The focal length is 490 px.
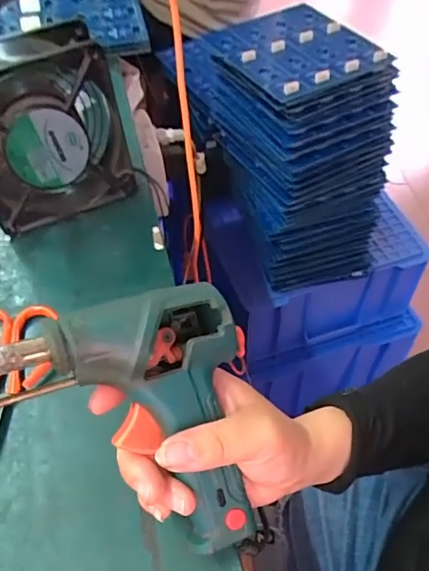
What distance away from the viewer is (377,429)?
1.001 ft

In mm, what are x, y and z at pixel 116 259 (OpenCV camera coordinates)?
(-81, -13, 433)

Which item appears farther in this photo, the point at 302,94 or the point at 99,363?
the point at 302,94

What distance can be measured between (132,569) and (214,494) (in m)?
0.073

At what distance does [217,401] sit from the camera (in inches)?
9.79

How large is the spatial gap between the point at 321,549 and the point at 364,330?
625mm

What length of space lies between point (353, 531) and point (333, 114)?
0.479 meters

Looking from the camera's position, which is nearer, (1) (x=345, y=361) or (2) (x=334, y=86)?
(2) (x=334, y=86)

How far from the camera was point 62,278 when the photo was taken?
41.7cm

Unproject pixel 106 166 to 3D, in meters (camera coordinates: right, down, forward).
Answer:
(-0.089, -0.088, 0.456)

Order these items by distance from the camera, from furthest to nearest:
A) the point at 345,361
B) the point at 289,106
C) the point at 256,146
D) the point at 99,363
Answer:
the point at 345,361
the point at 256,146
the point at 289,106
the point at 99,363

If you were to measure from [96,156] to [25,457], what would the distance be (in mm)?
284

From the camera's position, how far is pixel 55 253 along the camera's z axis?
43.4 centimetres

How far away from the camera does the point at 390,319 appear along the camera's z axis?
37.97 inches

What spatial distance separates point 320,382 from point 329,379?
0.019m

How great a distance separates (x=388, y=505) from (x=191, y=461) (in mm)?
257

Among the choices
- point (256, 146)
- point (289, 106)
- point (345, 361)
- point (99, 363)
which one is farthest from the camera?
point (345, 361)

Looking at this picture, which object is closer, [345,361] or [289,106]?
[289,106]

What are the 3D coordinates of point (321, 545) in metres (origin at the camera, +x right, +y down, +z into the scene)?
(0.095, 0.231, 0.380)

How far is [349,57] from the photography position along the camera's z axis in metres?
0.650

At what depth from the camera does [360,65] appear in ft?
2.087

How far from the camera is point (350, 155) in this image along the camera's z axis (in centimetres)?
67.2

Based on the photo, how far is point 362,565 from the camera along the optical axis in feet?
1.187
